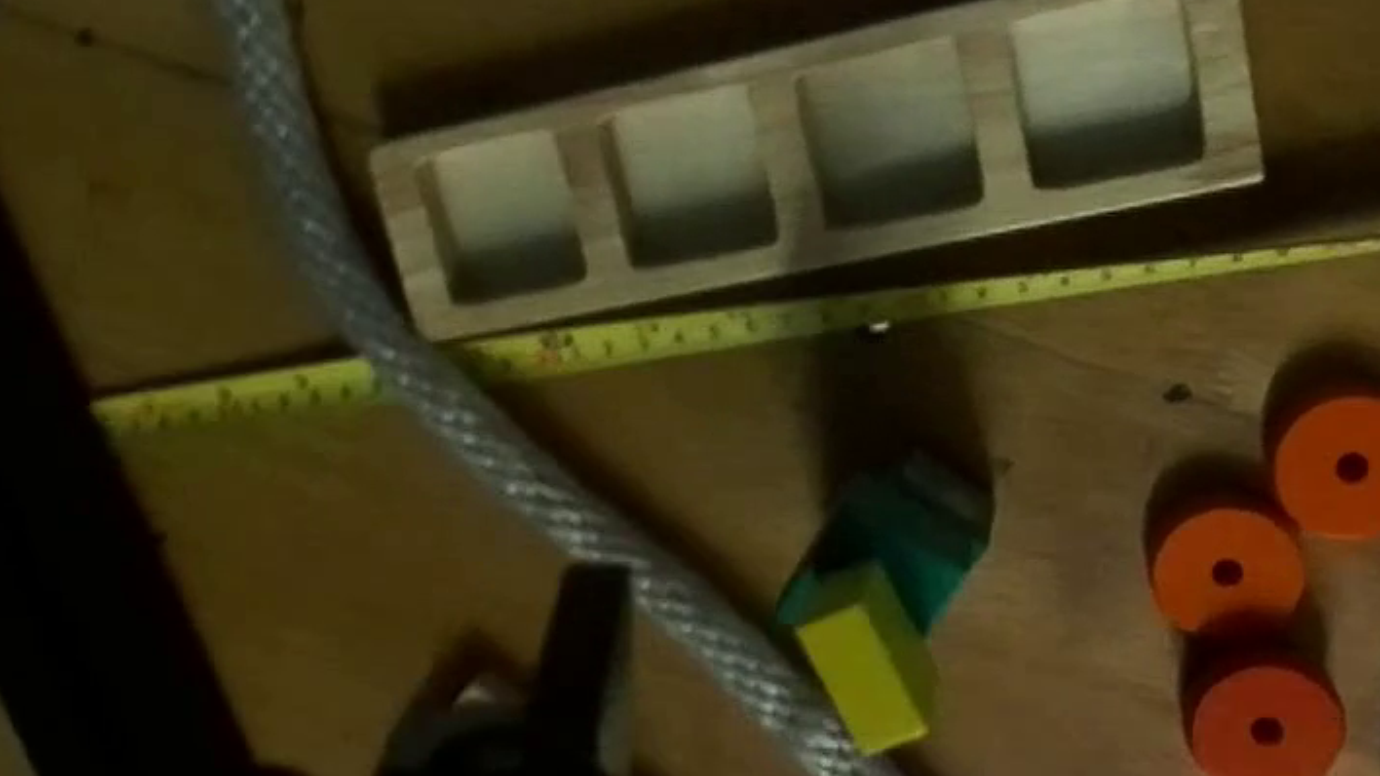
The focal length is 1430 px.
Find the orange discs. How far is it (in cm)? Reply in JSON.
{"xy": [1306, 504], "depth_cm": 34.3}
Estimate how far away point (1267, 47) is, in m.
0.328
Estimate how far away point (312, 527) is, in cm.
41.7
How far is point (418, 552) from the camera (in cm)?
41.1
